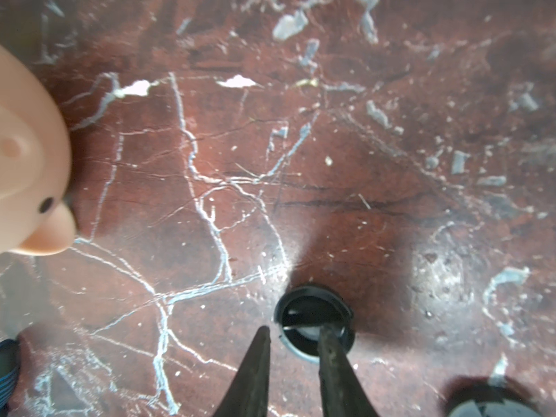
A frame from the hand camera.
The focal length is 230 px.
Question: Is the spot at pixel (427, 174) further away from the camera than the spot at pixel (190, 73)?
Answer: no

Question: When you look at this picture and think about how far things are from the camera, which would you say is nearer, the spot at pixel (166, 348) or the spot at pixel (263, 211)?
Answer: the spot at pixel (263, 211)

Question: depth from camera for the spot at pixel (150, 141)
Answer: 11.7 cm

Question: Roughly how far is the spot at pixel (315, 382) from the spot at pixel (263, 211) in the actual scene?
Answer: 8.4 cm

Question: At what distance from the camera does the spot at pixel (315, 382) appear?
Answer: 11.7 cm

Question: Could you check if the spot at pixel (389, 259) is closer to the camera than 4 cm?
Answer: no

